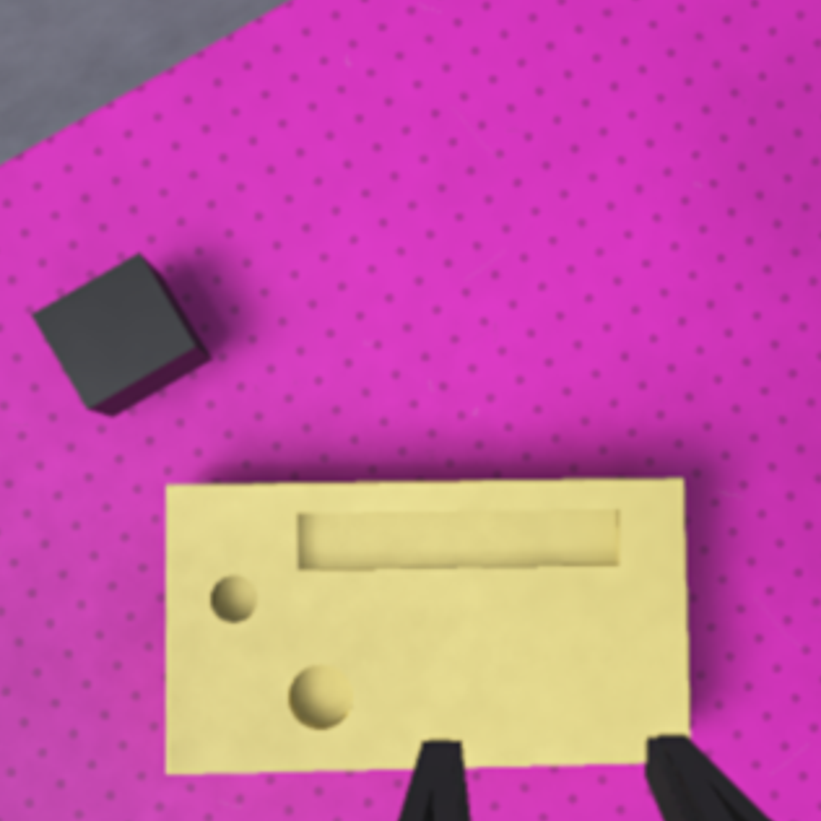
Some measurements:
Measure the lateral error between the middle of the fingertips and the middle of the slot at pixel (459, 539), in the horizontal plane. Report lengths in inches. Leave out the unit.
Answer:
1
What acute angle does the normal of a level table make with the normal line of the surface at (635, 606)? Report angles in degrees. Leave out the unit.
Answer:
0
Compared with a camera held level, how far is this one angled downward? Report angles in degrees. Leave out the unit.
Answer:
84
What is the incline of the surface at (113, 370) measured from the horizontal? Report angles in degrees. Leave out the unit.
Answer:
0
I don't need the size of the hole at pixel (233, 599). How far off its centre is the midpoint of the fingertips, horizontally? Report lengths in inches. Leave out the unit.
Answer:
3
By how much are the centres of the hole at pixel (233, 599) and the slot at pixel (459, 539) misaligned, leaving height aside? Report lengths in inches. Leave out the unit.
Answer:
3
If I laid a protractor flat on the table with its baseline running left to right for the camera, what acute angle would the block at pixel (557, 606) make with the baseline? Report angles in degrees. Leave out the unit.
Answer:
1
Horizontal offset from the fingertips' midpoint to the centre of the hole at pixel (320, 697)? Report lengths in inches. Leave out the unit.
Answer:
2
